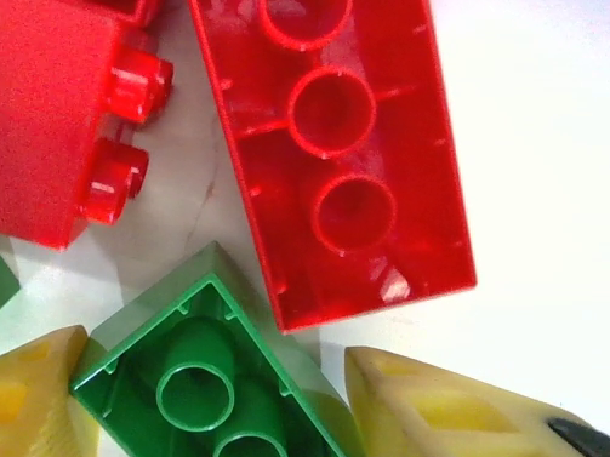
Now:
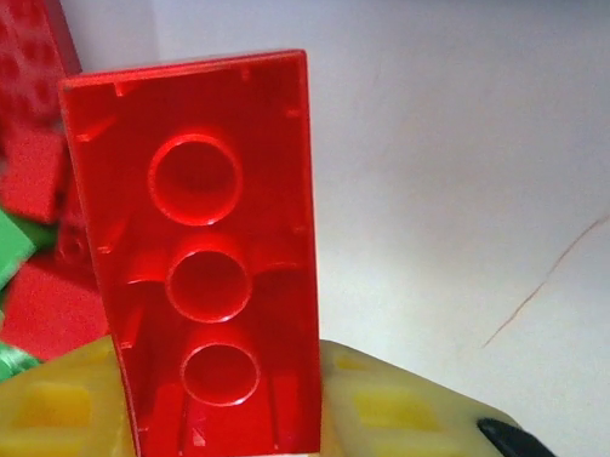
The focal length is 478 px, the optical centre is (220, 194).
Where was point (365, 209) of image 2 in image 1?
out of view
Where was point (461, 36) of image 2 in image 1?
out of view
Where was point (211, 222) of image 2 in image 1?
moved
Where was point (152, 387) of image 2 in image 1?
on the gripper
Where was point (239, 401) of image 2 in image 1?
moved
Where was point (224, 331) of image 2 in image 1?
moved
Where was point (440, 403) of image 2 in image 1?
on the gripper
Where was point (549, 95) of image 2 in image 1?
out of view
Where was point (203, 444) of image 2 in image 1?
moved
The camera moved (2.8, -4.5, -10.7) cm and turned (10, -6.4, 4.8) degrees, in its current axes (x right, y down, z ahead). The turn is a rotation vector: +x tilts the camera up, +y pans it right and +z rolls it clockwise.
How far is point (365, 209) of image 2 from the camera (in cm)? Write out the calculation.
Match in image 1: out of view, so can't triangulate
Depth by eye ≈ 18.6 cm
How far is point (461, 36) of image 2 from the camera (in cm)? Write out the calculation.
Match in image 1: out of view, so can't triangulate
Depth by eye ≈ 17.9 cm
